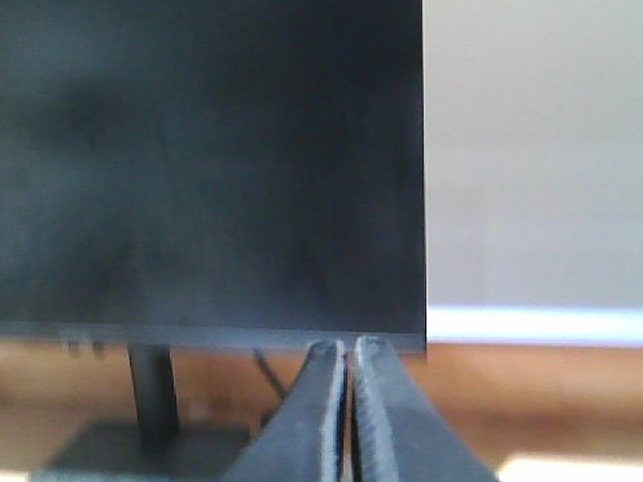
Q: Which lies at a shorter distance from the camera: the spot at pixel (603, 398) or the spot at pixel (215, 102)?
A: The spot at pixel (215, 102) is nearer.
Q: Give the 3D distance separating the spot at pixel (195, 203) and the spot at pixel (395, 47).
A: About 17.7 centimeters, straight-line.
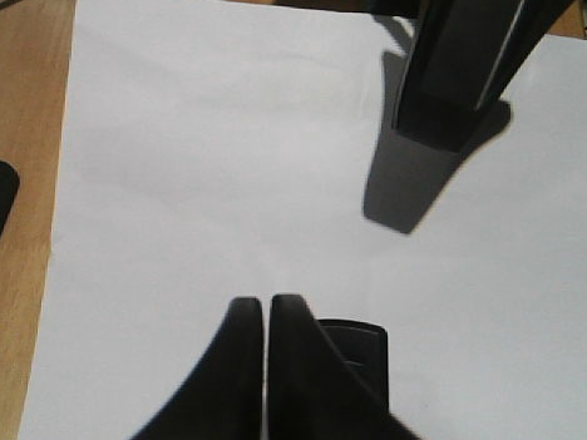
Q: Which lies at a shorter distance from the camera: the spot at pixel (128, 433) or the spot at pixel (49, 6)?
A: The spot at pixel (128, 433) is nearer.
Q: Give the 3D distance separating the spot at pixel (49, 6) and the spot at pixel (576, 372).
A: About 35.8 centimeters, straight-line.
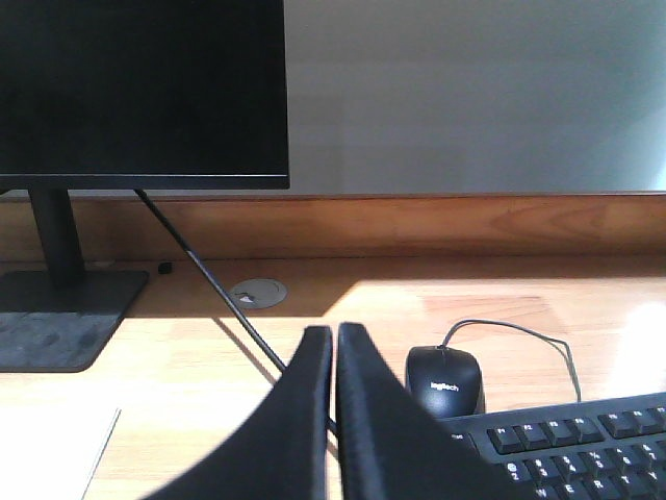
Q: Which lies at a shorter distance from the camera: the spot at pixel (172, 308) or the spot at pixel (191, 122)?
A: The spot at pixel (191, 122) is nearer.
Q: Give the 3D distance separating the spot at pixel (439, 232) and the spot at pixel (172, 308).
A: About 33.8 centimeters, straight-line.
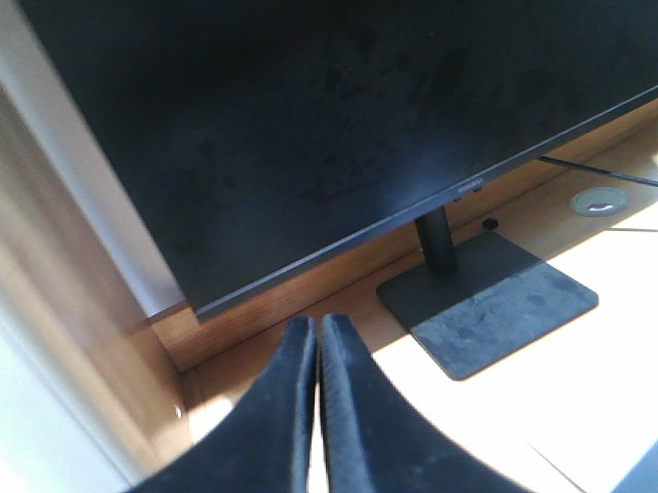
Q: Give the 3D distance separating the spot at pixel (527, 32) and the spot at pixel (357, 228).
A: About 21.7 centimeters, straight-line.
